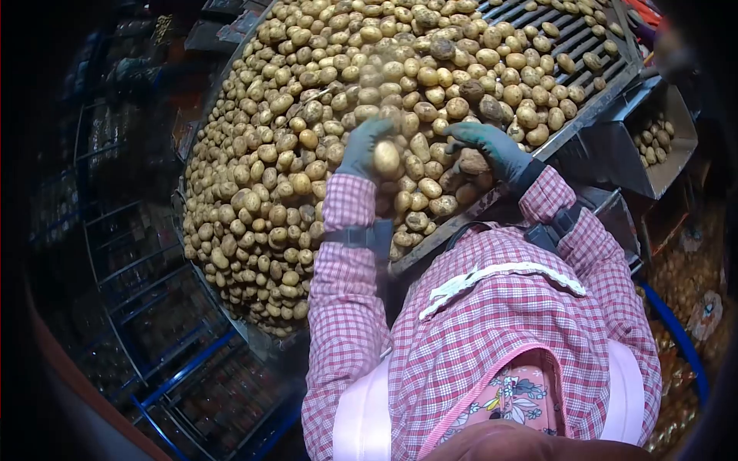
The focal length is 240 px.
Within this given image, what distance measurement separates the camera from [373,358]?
27.0 centimetres

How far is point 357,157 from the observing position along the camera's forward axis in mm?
383

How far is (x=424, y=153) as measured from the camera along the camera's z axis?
50.4cm

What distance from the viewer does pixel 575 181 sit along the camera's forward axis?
96.5 cm

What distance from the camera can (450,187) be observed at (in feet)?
1.667

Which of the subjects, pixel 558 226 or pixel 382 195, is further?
pixel 382 195

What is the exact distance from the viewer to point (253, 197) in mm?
515

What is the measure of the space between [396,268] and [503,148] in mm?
389

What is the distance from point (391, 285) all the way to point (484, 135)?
425 millimetres

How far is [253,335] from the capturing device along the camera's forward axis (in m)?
1.137

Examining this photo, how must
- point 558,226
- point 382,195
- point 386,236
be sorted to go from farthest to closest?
point 382,195 → point 386,236 → point 558,226

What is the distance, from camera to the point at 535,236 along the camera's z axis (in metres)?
0.308

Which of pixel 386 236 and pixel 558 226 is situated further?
pixel 386 236

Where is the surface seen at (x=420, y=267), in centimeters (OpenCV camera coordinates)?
(9.3, 5.6, 57.0)

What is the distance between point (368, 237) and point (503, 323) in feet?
0.921

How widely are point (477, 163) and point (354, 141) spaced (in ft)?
0.698

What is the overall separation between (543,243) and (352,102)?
50.8 centimetres

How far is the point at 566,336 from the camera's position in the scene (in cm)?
13.4

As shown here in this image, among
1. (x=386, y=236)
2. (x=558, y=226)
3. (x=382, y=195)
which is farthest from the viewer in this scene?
(x=382, y=195)

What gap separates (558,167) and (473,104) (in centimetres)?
112.3

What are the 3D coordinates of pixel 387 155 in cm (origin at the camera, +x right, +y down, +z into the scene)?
(0.9, -15.5, 39.1)

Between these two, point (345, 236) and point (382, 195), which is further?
point (382, 195)

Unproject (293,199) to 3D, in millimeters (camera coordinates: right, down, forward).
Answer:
(-231, -117, 582)
